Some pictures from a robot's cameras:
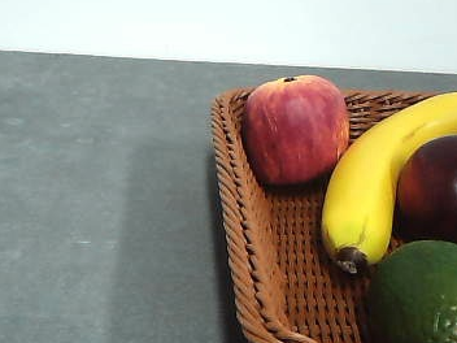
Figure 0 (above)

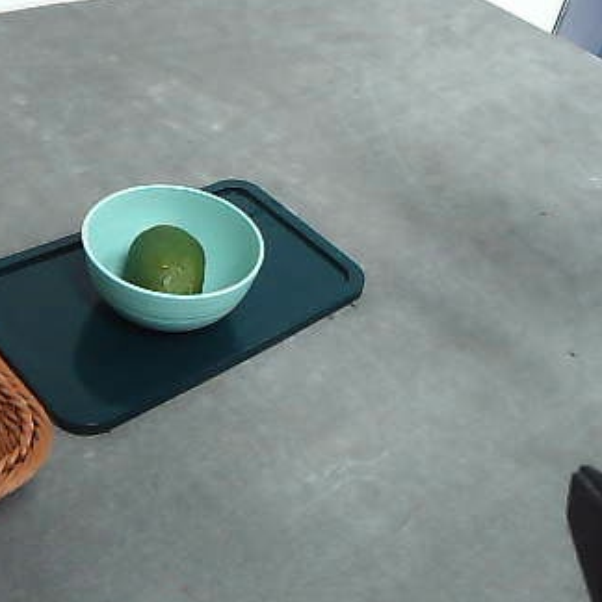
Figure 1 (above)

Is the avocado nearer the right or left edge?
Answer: Left.
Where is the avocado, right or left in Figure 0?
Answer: Right.
